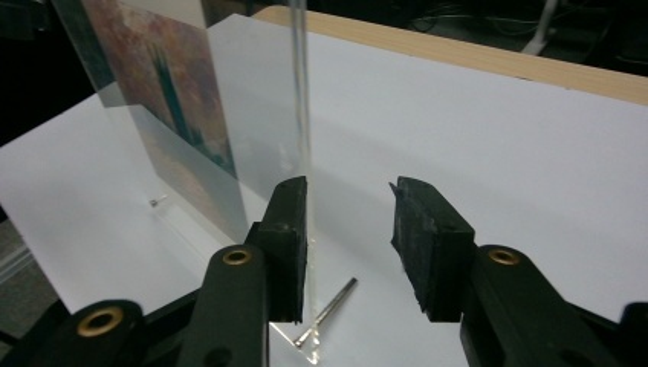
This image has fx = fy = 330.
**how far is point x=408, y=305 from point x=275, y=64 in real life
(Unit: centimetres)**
around 21.3 centimetres

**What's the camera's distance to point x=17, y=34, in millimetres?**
around 244 millimetres

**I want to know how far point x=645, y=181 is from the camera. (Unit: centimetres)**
around 29.1 centimetres

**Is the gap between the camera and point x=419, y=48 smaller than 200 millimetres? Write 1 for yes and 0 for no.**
0

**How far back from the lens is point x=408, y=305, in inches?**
around 10.0 inches

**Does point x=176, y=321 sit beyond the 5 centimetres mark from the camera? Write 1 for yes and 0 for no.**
1

